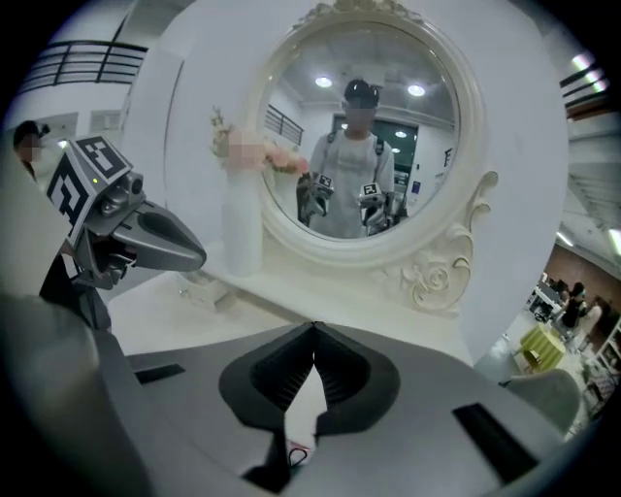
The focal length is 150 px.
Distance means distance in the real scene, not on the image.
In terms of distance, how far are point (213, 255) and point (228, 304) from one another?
147mm

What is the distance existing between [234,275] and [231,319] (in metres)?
0.107

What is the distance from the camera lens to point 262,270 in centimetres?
35.2

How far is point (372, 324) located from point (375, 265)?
11.5 centimetres

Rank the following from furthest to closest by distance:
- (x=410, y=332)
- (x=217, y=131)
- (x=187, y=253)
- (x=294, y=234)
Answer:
(x=294, y=234) > (x=410, y=332) > (x=217, y=131) > (x=187, y=253)

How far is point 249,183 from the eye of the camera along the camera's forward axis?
0.860 ft

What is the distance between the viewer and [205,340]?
0.237m

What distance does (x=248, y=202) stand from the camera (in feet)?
0.907

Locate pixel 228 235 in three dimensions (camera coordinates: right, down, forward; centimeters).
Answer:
(-18.8, -3.3, 29.6)

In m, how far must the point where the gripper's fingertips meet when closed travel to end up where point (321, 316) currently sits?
0.162

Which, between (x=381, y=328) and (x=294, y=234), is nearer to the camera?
(x=381, y=328)

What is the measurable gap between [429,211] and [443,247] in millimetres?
73

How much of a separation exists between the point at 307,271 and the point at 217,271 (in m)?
0.219

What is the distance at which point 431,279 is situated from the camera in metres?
0.243

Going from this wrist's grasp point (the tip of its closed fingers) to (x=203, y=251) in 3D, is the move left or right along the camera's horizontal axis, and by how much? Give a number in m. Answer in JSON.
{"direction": "left", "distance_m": 0.128}

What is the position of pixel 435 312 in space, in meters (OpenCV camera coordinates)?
(0.268, 0.137, 0.259)

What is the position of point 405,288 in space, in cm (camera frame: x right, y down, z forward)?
(19.2, 8.2, 27.8)

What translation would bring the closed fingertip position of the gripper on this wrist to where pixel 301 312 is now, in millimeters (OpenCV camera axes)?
(-17, 61, 153)

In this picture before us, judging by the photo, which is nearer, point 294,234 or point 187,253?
point 187,253

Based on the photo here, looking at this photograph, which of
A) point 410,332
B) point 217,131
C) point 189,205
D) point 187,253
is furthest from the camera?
point 189,205

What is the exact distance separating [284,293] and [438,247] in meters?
0.314

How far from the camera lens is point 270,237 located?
364mm

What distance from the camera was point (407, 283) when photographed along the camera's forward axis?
0.274 m

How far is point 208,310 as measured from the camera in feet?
0.996

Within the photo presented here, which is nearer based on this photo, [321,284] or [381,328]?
[381,328]

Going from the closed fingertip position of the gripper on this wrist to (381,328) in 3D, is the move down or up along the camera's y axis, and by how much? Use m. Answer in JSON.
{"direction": "down", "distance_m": 0.092}

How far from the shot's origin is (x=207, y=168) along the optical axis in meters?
0.442
